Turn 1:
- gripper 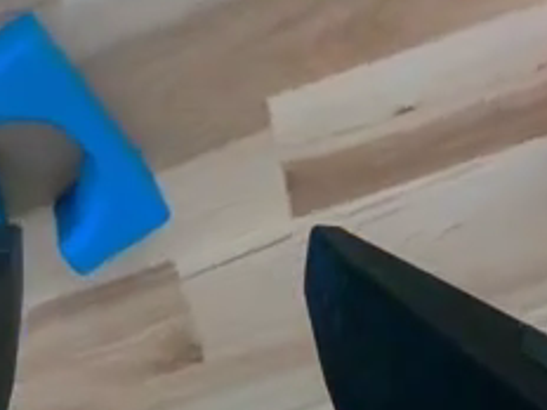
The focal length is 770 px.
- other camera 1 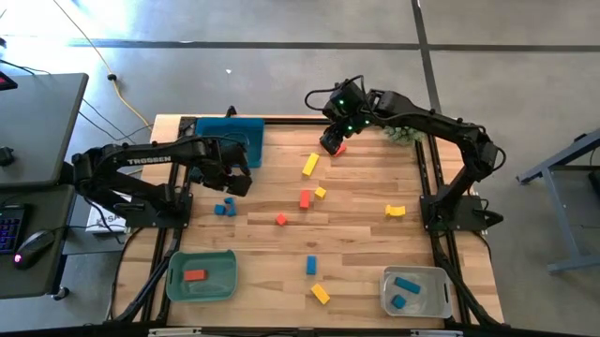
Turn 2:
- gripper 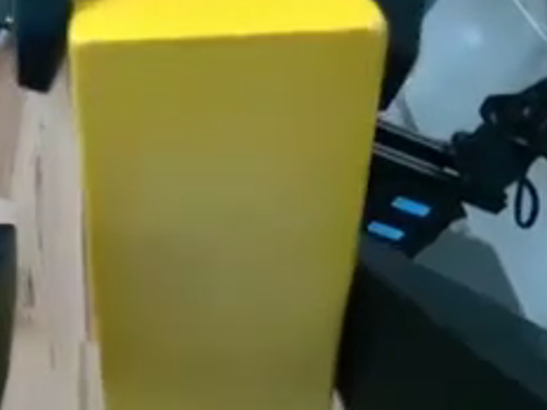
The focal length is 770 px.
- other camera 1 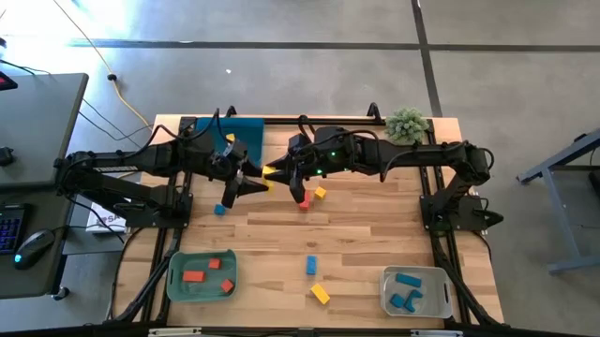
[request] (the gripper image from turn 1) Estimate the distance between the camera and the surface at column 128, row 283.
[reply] 244 mm.
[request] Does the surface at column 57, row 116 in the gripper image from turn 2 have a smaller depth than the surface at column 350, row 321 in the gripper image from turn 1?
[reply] No.
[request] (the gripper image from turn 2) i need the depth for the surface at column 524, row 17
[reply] 4612 mm.
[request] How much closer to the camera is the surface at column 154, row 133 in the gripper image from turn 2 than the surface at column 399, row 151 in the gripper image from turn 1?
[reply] 175 mm.
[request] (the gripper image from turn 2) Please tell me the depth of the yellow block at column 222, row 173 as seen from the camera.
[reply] 81 mm.
